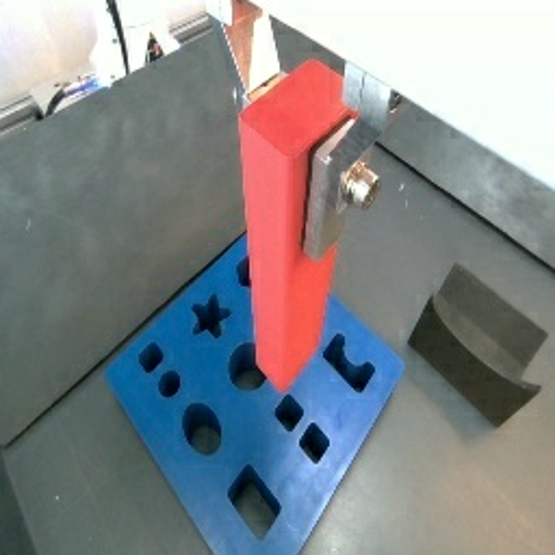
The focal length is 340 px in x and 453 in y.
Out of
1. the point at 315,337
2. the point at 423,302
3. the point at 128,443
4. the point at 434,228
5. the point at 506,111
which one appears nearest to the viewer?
the point at 506,111

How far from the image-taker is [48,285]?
1.214ft

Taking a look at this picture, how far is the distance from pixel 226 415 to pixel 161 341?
97 millimetres

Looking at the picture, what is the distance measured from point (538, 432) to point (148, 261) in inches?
19.04

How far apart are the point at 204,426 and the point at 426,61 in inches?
14.05

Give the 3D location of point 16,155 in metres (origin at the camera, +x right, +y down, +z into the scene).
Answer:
(-0.263, -0.097, 0.347)

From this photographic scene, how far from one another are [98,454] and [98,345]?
9.4 centimetres

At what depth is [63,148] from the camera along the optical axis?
1.220 feet

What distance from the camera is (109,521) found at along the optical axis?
33.1 centimetres

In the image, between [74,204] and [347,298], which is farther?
[347,298]

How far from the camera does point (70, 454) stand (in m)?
0.361

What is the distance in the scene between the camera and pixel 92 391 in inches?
15.53

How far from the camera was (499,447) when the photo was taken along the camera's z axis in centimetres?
37.1

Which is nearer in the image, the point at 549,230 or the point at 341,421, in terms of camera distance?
the point at 341,421

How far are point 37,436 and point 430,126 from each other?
651mm

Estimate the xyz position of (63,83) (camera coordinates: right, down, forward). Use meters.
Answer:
(-0.414, -0.295, 0.672)

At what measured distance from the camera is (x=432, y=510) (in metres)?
0.341

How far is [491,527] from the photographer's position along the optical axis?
334 mm

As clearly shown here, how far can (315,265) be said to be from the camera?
0.166 m

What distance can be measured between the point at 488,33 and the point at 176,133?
1.404 ft

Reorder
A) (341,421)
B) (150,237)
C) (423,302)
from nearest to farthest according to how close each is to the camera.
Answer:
1. (341,421)
2. (150,237)
3. (423,302)

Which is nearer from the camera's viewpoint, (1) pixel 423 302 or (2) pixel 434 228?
(1) pixel 423 302

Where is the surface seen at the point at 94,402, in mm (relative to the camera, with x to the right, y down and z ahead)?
(-204, 106, 388)
